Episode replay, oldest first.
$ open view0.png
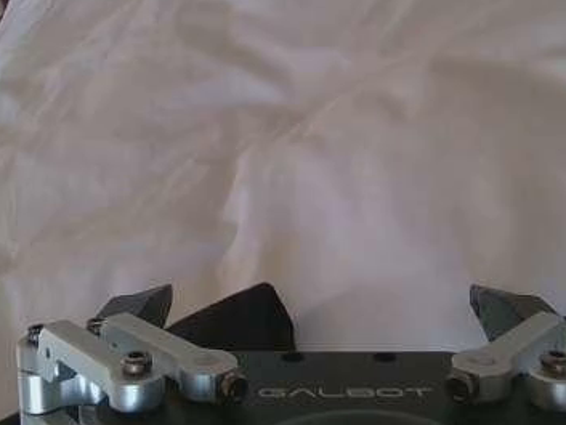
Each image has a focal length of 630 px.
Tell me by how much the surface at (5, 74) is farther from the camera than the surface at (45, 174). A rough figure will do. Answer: About 31 centimetres.
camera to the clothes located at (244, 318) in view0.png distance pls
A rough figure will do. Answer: About 26 centimetres.
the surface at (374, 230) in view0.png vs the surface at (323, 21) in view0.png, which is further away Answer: The surface at (323, 21) in view0.png.
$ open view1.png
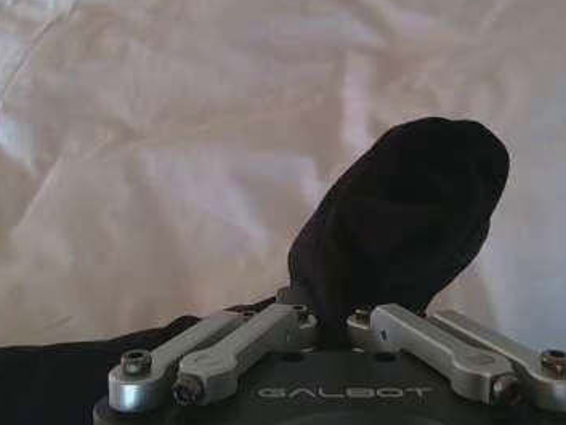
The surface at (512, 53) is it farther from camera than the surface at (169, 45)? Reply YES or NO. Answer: NO.
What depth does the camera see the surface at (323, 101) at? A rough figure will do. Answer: About 50 centimetres.
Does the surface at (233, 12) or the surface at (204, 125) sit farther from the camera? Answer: The surface at (233, 12).
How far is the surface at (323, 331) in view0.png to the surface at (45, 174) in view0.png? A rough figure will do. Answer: About 37 centimetres.
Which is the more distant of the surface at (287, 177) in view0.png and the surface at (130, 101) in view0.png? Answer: The surface at (130, 101) in view0.png.
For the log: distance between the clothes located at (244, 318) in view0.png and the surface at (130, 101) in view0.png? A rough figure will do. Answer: About 33 centimetres.
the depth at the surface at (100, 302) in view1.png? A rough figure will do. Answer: About 45 centimetres.
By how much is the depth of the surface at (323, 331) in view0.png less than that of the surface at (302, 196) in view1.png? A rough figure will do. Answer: 17 centimetres.
